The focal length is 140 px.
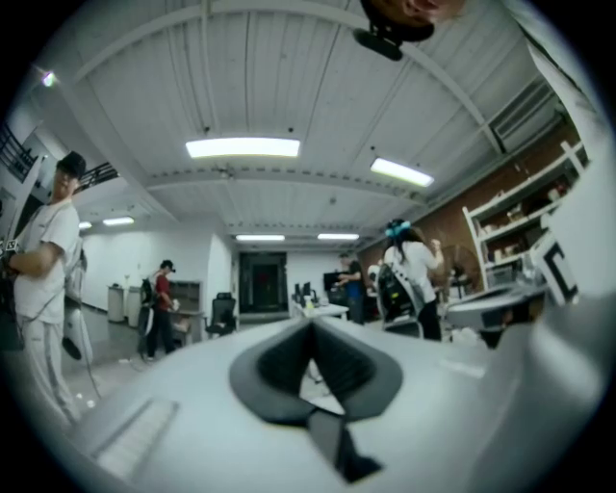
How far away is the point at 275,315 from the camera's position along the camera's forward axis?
13.352 feet

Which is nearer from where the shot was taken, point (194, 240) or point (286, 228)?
point (194, 240)

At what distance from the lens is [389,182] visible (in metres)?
2.367

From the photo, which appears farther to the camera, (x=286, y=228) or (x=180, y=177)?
(x=286, y=228)

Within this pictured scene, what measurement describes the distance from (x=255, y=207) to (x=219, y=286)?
194.9cm

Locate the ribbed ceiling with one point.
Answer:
(290, 87)

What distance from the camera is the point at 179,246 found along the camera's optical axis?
95.14 inches

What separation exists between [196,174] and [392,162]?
268.7 cm

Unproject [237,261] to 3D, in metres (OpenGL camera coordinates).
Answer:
(-2.140, -0.474, -4.136)

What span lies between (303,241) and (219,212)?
2.422 meters

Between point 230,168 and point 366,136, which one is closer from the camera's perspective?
point 366,136

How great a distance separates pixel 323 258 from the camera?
4.769 metres

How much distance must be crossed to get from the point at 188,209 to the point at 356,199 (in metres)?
3.600

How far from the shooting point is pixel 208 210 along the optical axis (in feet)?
8.849

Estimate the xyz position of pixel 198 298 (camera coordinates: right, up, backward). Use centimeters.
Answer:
(-200.9, -96.4, -222.1)

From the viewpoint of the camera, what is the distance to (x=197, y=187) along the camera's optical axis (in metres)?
2.018

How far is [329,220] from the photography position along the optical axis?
3775 millimetres

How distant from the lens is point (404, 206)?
127.36 inches
